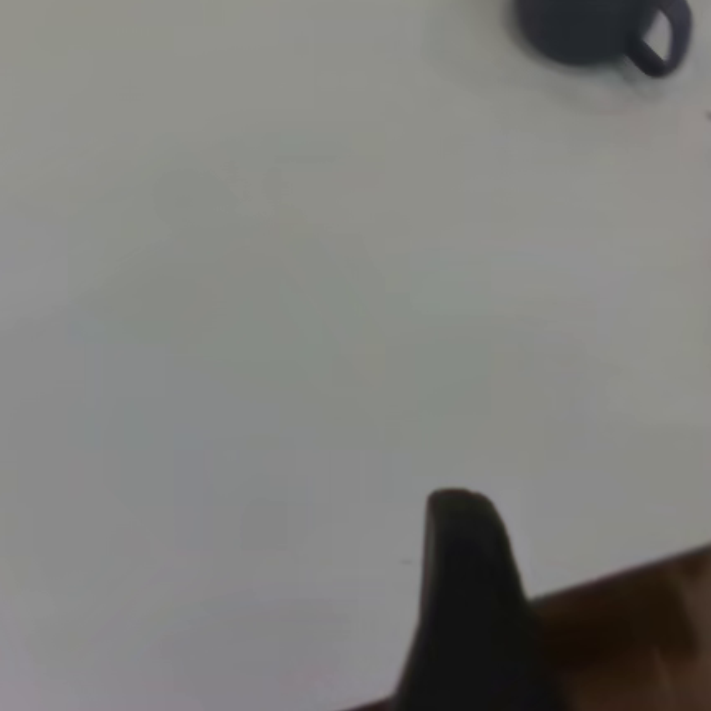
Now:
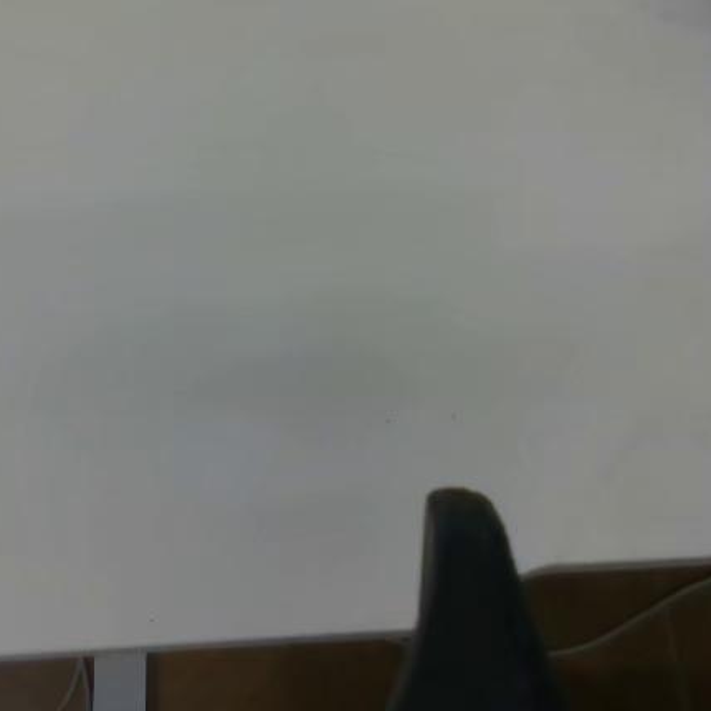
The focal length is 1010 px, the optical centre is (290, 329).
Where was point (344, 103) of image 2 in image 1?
[224, 223]
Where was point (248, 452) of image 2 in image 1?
[216, 571]
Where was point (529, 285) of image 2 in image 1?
[422, 359]
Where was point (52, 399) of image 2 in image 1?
[29, 565]
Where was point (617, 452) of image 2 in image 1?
[526, 494]
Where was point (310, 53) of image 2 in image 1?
[182, 182]
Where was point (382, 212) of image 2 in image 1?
[281, 320]
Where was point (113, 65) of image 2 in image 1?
[5, 231]
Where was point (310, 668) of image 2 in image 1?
hidden
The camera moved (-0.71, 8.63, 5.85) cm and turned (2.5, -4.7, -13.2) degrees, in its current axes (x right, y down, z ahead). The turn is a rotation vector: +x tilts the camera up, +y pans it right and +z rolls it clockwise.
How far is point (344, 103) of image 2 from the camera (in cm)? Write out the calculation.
In image 1: (224, 223)
Lens distortion: small
Without the rotation = (224, 223) rotated by (-2.5, 4.7, 13.2) degrees = (327, 264)
Parallax in y = 264 - 103 = 161 px
Pixels from centre = 264 - 329 = -65 px
Depth = (focal length × move down - pixels from centre × move ahead) / parallax = (1010 × 8.63 - (-65) × 5.85) / 161 = (8716.3 - (-380.25)) / 161 = 9096.55 / 161 = 56.5 cm
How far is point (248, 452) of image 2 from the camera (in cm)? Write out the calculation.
In image 1: (216, 571)
Lens distortion: small
Without the rotation = (216, 571) rotated by (-2.5, 4.7, 13.2) degrees = (239, 602)
Parallax in y = 602 - 452 = 150 px
Pixels from centre = 602 - 329 = 273 px
Depth = (focal length × move down - pixels from centre × move ahead) / parallax = (1010 × 8.63 - 273 × 5.85) / 150 = (8716.3 - 1597.05) / 150 = 7119.25 / 150 = 47.5 cm
